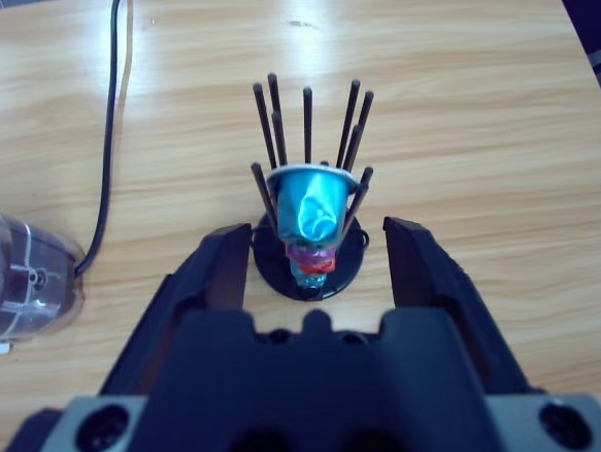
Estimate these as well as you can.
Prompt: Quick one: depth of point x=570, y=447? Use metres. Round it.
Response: 0.04 metres

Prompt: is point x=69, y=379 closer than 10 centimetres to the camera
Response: nope

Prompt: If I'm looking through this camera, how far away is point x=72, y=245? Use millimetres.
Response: 306 millimetres

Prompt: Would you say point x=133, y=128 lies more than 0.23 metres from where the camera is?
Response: yep

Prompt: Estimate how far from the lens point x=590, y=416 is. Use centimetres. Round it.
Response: 4 centimetres

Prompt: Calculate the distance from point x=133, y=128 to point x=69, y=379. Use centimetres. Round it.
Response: 25 centimetres

